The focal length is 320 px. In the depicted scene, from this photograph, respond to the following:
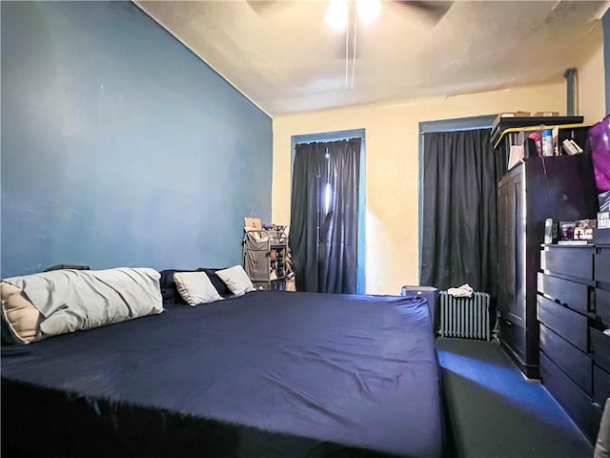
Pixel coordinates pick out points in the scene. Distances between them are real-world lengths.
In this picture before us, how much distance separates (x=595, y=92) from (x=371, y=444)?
345 centimetres

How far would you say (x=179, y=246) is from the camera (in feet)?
8.88

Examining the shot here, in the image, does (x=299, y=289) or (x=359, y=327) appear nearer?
(x=359, y=327)

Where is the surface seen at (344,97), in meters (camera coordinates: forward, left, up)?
(3.79, -0.47, 1.56)

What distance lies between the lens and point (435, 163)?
3.74 metres

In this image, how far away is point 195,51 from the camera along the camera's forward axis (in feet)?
9.41

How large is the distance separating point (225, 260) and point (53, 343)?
6.49 feet

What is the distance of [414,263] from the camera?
381 cm

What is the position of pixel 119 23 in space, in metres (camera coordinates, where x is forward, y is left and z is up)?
(2.18, 1.27, 1.41)

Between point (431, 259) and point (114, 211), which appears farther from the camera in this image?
point (431, 259)

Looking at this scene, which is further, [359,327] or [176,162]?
[176,162]

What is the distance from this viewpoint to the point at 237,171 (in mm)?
3566

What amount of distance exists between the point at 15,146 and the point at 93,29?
3.09 feet

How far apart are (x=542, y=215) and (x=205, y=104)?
301 cm

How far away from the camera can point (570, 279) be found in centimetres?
184

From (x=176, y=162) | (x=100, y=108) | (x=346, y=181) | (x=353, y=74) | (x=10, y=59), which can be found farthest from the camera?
(x=346, y=181)

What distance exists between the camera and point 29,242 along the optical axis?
1663 millimetres

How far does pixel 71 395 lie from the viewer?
0.98 m

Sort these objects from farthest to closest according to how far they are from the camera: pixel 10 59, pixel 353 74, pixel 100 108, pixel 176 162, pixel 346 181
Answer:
1. pixel 346 181
2. pixel 353 74
3. pixel 176 162
4. pixel 100 108
5. pixel 10 59

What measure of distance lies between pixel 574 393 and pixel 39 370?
8.26 ft

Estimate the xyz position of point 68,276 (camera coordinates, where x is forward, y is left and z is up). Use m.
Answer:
(1.63, 1.22, -0.24)

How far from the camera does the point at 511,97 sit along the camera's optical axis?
11.4 ft

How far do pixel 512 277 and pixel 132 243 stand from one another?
305 centimetres
